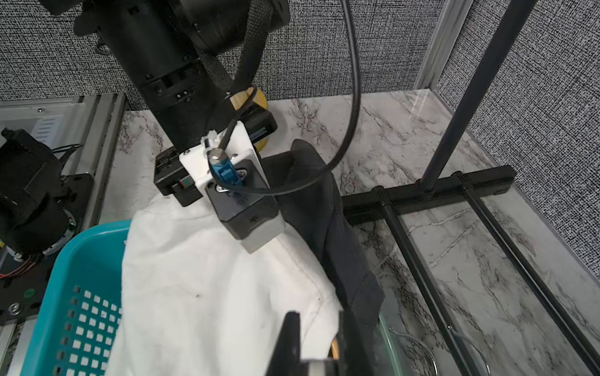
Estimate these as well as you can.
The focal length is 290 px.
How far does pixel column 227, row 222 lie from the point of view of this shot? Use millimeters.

186 mm

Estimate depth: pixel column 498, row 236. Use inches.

18.0 in

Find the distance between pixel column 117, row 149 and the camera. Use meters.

0.539 m

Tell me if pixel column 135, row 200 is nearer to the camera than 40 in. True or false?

true

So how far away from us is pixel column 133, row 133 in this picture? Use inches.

22.4 in

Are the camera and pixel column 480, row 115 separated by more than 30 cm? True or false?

true

